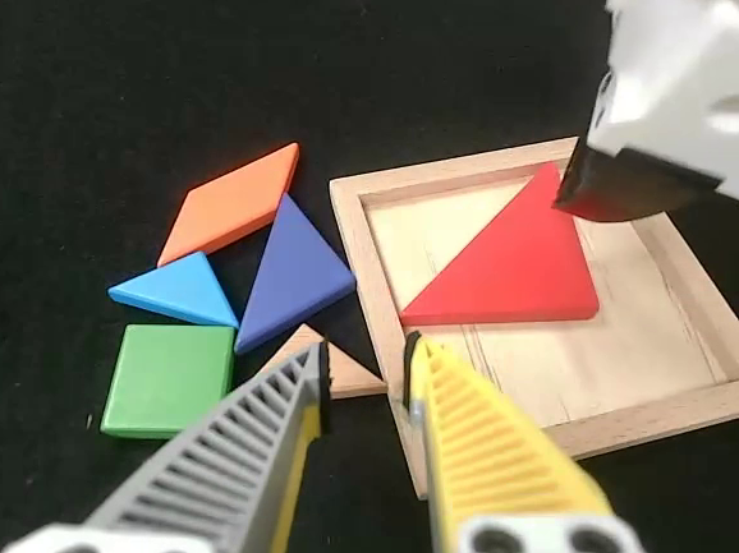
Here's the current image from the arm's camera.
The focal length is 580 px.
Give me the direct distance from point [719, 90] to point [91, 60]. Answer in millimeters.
approx 241 mm
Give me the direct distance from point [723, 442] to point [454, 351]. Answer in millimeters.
approx 85 mm
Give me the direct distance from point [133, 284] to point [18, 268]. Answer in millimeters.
approx 44 mm
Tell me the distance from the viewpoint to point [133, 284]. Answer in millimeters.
I'd say 190 mm.
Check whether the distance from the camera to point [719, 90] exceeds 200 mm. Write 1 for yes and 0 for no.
0
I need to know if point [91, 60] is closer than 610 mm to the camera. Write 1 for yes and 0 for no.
1
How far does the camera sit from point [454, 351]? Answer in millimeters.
Its depth is about 192 mm.
